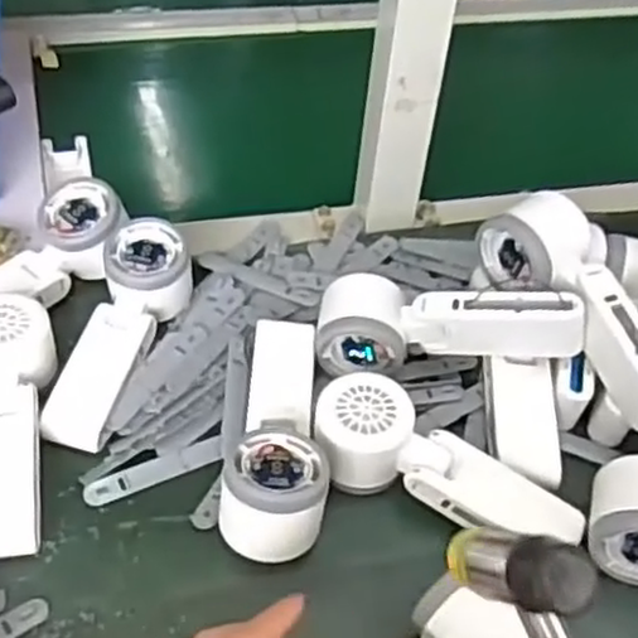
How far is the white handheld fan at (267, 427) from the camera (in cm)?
54.2
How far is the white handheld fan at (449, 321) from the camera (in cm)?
57.9
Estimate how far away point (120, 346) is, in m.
0.579
